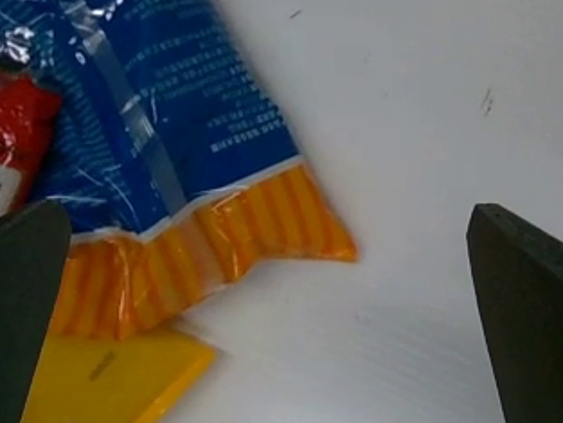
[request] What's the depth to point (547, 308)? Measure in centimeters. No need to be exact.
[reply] 11
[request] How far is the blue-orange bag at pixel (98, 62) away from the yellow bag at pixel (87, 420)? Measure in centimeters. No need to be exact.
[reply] 17
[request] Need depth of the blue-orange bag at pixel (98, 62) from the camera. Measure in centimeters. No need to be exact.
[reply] 33
